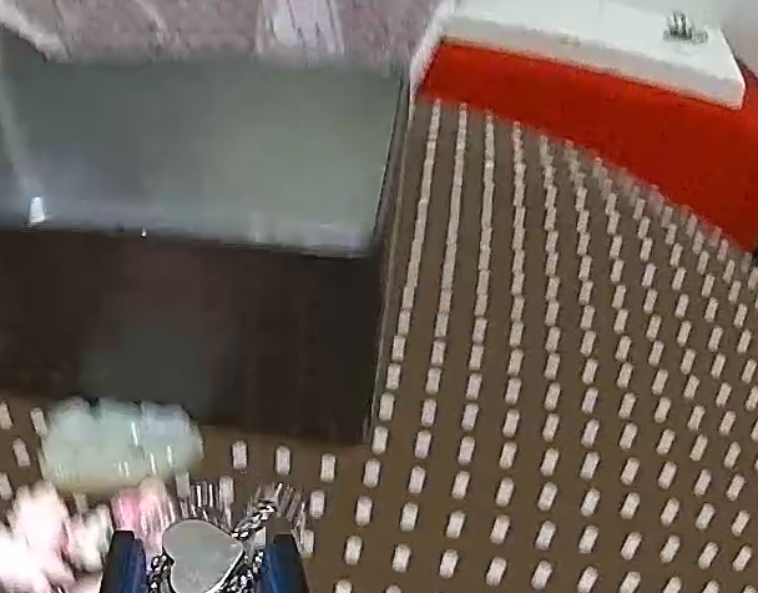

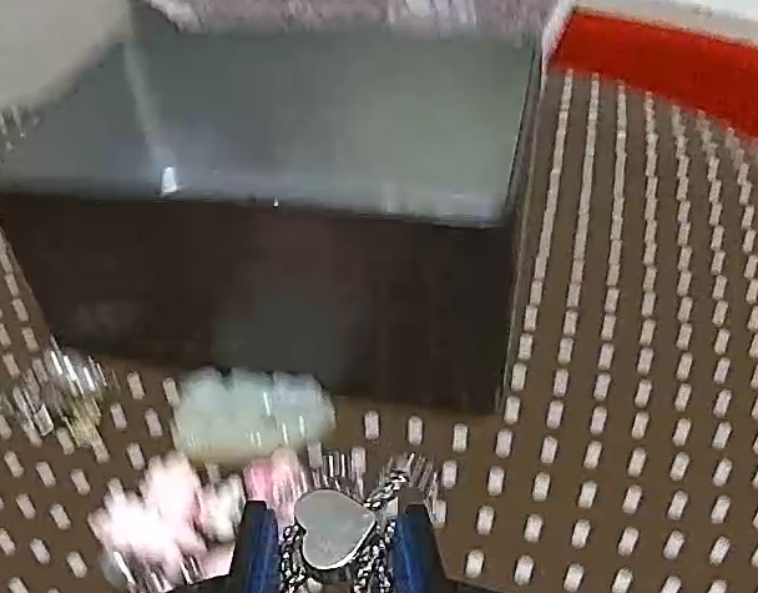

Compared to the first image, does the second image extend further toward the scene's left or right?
Left.

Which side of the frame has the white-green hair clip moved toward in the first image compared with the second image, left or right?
Left.

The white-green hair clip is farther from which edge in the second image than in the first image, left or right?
Left.

